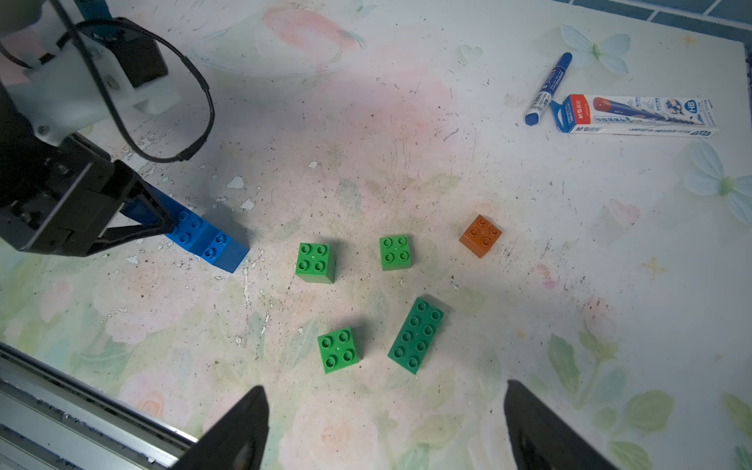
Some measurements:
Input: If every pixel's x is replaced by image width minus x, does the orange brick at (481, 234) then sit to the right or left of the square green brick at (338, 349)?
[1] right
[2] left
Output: 2
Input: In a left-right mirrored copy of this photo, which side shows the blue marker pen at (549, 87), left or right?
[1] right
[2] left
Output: 2
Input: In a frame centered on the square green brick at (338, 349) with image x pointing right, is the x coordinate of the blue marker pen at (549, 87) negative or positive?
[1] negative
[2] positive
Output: 2
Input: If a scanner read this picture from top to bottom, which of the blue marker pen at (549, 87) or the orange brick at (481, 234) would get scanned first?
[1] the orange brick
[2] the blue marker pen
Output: 2
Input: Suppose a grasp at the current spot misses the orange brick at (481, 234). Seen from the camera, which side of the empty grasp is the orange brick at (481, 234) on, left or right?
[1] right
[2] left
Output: 1
